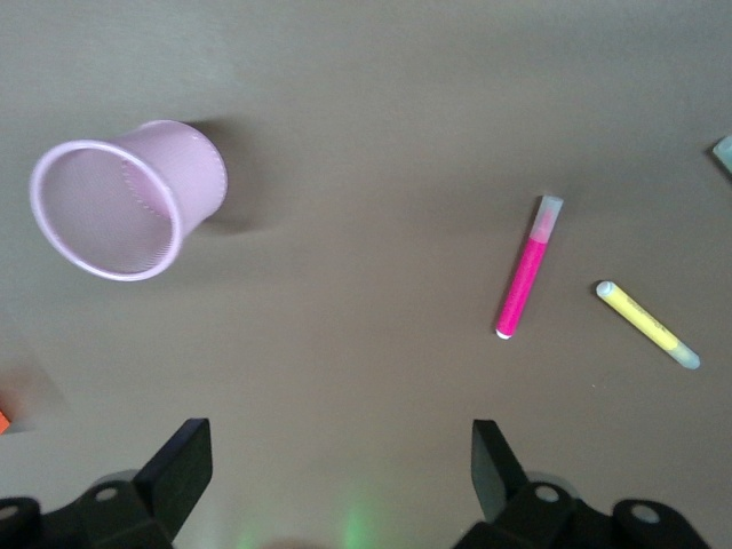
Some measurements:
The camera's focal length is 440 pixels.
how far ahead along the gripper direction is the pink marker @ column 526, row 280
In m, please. 0.216 meters along the approach axis.
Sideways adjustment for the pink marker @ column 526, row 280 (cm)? My estimate is 14.3 centimeters to the right.
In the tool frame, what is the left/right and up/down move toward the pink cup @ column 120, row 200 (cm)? You'd move 18.1 centimeters to the left and 10.7 centimeters up.
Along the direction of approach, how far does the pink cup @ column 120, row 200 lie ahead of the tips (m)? The pink cup @ column 120, row 200: 0.184 meters.
